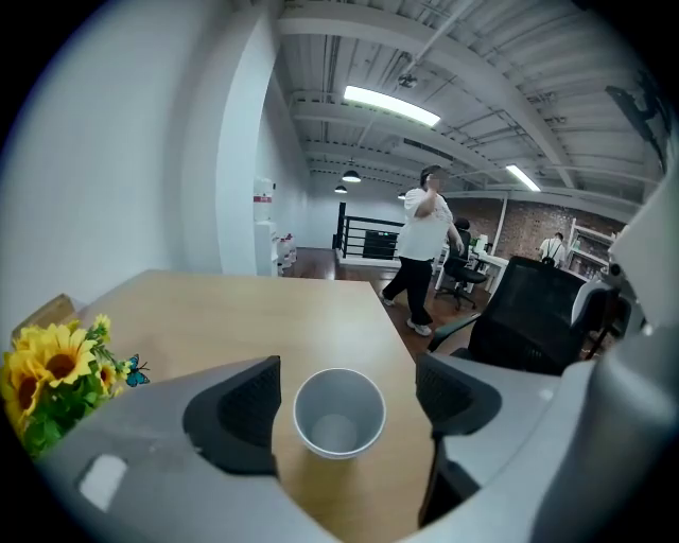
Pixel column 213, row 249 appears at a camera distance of 74.0 centimeters.
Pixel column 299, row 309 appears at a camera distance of 37.9 centimeters.
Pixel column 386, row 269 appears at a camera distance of 320.2 centimeters.
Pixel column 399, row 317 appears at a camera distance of 170.5 centimeters.
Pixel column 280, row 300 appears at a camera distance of 40.1 centimeters.
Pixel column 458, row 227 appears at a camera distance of 192.5 centimeters.
